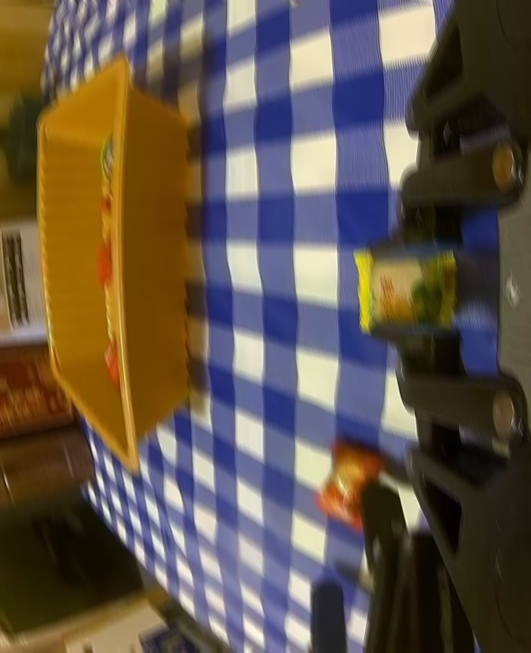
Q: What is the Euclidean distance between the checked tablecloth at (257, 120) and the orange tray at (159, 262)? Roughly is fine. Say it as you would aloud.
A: Eleven centimetres
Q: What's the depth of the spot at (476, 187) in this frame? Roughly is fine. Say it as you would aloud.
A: Six centimetres
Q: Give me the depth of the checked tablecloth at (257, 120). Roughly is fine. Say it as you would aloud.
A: Twenty-two centimetres
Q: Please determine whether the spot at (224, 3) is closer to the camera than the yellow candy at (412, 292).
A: Nope
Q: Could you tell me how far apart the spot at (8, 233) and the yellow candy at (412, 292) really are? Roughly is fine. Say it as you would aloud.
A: Forty-eight centimetres
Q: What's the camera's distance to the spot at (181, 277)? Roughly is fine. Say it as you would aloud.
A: Twenty-nine centimetres
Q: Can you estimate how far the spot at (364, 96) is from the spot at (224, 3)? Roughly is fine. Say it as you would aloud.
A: Fourteen centimetres
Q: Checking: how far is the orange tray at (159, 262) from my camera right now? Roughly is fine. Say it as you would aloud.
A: Twenty-seven centimetres
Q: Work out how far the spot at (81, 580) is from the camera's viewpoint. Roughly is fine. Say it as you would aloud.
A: Seventy-five centimetres
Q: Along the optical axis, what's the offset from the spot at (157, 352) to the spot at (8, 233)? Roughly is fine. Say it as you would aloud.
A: Fifteen centimetres
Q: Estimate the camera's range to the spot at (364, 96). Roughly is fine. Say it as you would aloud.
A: Seventeen centimetres
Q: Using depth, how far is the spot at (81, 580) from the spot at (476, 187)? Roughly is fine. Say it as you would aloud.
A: One hundred two centimetres
